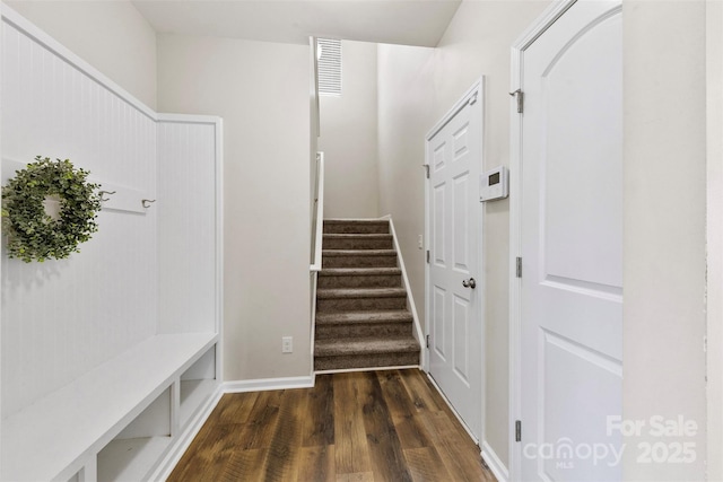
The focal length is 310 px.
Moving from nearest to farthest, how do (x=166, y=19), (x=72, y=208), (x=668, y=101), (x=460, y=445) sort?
(x=668, y=101)
(x=72, y=208)
(x=460, y=445)
(x=166, y=19)

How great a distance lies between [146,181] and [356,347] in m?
1.98

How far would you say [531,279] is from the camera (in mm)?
1296

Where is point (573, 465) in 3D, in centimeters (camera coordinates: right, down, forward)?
(73, 78, 109)

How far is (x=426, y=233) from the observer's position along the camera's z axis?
2596 mm

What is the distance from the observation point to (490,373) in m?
1.60

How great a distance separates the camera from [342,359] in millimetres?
2637

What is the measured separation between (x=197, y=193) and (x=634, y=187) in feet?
7.99

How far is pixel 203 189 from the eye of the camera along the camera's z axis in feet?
7.51

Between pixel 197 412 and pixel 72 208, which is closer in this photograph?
pixel 72 208

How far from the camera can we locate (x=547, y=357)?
1.21m

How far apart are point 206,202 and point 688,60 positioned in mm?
2448

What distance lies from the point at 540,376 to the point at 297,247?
1.73 m

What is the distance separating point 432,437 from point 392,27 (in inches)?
102

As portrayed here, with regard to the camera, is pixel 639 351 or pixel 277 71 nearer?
pixel 639 351

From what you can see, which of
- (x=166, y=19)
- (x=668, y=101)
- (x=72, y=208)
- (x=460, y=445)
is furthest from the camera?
(x=166, y=19)

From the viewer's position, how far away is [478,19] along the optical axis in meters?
1.70

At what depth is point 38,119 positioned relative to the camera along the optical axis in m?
1.31

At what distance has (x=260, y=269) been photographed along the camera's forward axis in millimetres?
2369

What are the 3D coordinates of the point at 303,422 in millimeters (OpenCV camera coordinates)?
(-355, 1110, 1921)

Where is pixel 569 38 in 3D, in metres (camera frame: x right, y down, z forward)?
(0.71, -0.69, 1.08)

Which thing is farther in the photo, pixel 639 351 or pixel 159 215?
pixel 159 215

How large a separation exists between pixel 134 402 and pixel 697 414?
1693mm
